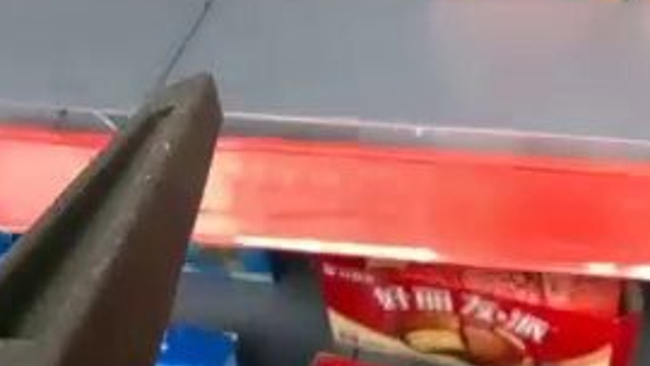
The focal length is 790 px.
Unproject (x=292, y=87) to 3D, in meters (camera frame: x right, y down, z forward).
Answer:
(-0.010, -0.035, 0.300)

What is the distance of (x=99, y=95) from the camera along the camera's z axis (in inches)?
12.32

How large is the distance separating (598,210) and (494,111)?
0.05m

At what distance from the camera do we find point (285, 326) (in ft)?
2.30

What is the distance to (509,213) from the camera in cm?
27.0

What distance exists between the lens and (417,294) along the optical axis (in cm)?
60.4

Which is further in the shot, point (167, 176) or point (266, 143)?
point (266, 143)

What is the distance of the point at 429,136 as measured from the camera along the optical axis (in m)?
0.28

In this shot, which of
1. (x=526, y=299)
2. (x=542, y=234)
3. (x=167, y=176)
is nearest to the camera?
(x=167, y=176)

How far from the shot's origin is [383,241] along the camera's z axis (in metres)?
0.29

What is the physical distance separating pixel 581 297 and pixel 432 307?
11.5cm

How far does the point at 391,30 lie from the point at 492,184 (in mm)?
87

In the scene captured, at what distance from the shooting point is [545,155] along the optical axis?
267mm

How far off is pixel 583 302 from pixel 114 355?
20.11 inches

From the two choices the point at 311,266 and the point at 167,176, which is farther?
the point at 311,266

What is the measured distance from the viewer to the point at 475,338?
0.61 meters

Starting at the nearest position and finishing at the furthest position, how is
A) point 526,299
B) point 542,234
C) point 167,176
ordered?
point 167,176, point 542,234, point 526,299

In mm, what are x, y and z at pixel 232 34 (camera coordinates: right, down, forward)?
(-35, -60, 328)

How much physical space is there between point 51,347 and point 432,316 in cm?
55.3

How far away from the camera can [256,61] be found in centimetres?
31.5

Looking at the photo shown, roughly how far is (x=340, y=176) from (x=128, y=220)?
18.4 centimetres

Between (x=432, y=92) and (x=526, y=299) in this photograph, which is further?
(x=526, y=299)

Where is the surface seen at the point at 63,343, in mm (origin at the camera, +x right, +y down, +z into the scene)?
(-24, 15, 82)
